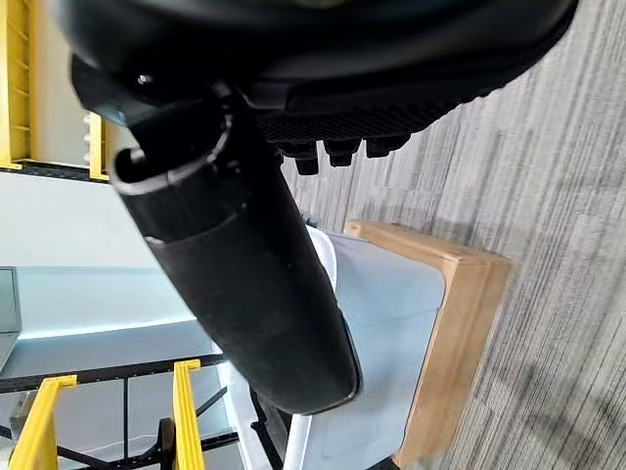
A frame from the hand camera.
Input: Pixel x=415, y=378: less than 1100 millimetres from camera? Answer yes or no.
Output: yes
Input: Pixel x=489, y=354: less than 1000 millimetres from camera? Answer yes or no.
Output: yes
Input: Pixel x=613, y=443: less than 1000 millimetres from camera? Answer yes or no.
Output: yes
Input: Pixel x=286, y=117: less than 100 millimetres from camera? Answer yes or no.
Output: yes
